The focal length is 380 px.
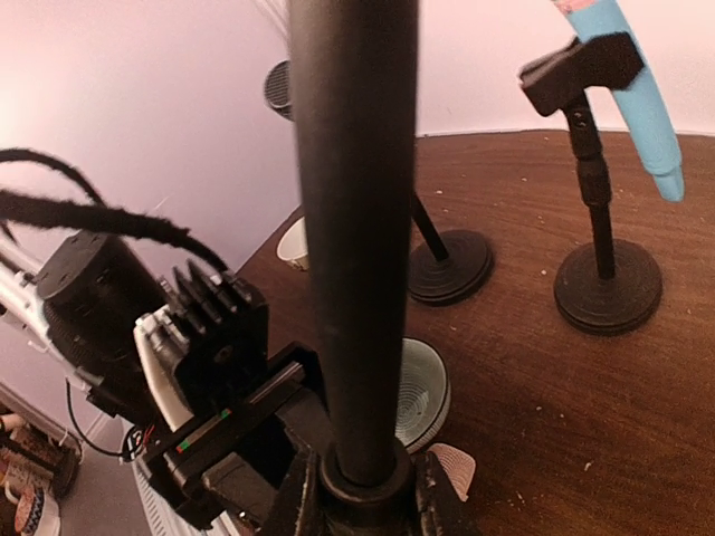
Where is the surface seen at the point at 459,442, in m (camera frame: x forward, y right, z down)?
(0.292, 0.082, 0.151)

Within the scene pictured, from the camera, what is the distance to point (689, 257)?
27.3 centimetres

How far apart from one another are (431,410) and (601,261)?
0.194m

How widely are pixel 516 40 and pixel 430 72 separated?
0.651ft

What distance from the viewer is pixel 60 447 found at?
1.943ft

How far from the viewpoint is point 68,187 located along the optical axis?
566 mm

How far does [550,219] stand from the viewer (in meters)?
0.415

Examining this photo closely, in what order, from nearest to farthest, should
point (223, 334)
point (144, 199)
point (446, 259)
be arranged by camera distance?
point (223, 334) < point (446, 259) < point (144, 199)

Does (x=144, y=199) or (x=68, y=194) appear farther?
(x=144, y=199)

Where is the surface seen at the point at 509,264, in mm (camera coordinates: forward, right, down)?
(403, 164, -2)

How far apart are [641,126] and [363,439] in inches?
9.76

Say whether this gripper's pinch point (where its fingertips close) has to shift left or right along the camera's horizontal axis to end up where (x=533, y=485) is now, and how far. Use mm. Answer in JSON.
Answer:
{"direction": "right", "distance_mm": 127}

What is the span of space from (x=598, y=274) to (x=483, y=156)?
1.109ft

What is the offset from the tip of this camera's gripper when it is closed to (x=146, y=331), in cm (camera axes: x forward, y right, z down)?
(0.2, -6.3, -3.6)

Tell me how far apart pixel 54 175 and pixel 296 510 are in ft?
2.566

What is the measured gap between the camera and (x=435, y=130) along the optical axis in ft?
2.519

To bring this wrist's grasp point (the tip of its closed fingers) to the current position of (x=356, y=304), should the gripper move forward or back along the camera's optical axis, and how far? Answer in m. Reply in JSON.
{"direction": "back", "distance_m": 0.049}

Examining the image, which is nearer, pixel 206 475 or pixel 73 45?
pixel 206 475

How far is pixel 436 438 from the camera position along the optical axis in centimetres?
30.6

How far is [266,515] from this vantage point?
0.382ft

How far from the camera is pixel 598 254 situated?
0.932 feet

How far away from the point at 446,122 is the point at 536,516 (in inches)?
27.67

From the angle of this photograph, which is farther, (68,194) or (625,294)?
(68,194)

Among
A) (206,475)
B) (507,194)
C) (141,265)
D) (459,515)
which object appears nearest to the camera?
(459,515)

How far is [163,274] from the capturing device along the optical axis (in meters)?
0.721

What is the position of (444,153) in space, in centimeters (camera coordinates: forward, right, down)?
(66.3, 14.8, -20.5)

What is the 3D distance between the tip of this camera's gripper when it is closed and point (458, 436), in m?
0.240
